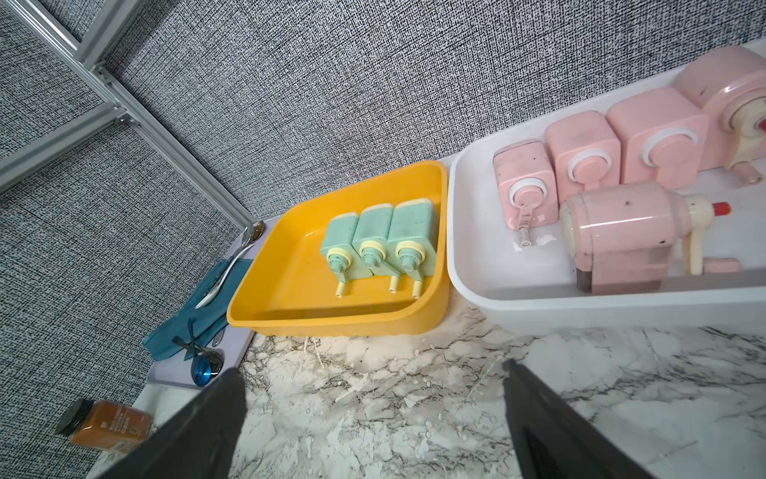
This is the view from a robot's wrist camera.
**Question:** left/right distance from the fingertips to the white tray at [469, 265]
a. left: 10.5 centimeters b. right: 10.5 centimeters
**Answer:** b.

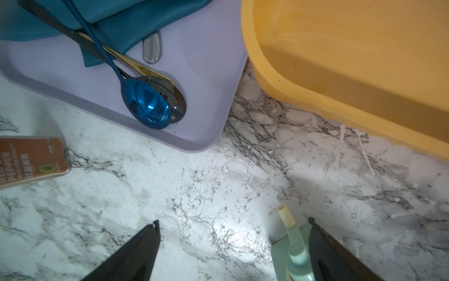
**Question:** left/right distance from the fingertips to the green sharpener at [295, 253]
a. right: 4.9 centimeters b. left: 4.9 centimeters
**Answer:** a.

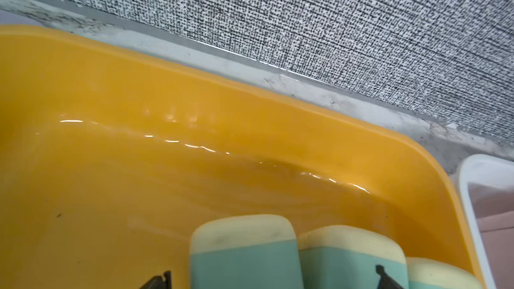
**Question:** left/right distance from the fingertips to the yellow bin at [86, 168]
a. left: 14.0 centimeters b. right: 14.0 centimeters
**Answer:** a.

